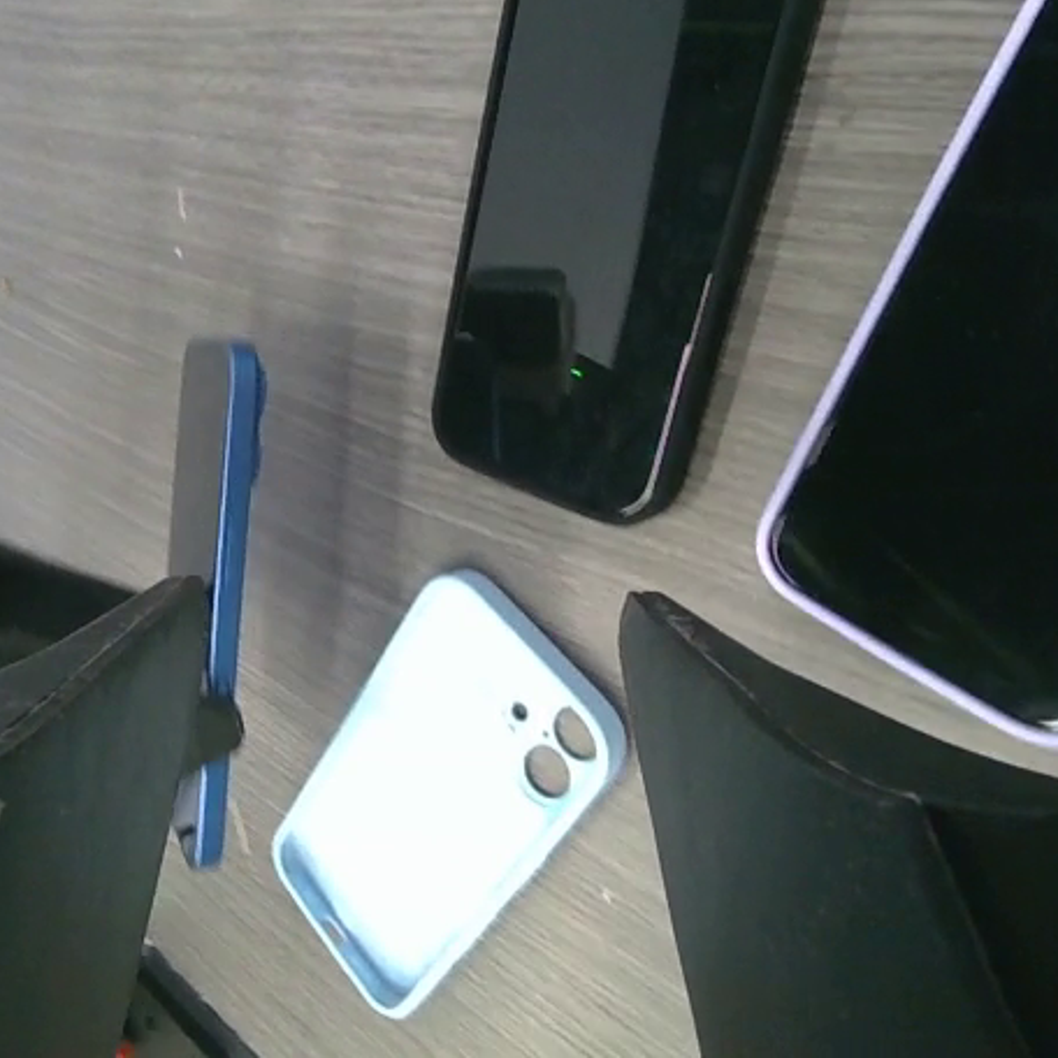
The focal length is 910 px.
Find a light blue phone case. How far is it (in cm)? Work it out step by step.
Pixel: (414, 831)
Edge pixels: (346, 721), (527, 877)
Size in pixels = sqrt((527 - 346)^2 + (877 - 721)^2) = 239 px
Physical size: about 7.9 cm
Distance = focal length * physical size / size in pixels = 910 * 7.9 / 239 = 30.1 cm
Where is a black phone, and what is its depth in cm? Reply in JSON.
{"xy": [650, 59], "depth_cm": 20.3}
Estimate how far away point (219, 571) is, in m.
0.234
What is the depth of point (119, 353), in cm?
37.6
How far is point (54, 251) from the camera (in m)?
0.397
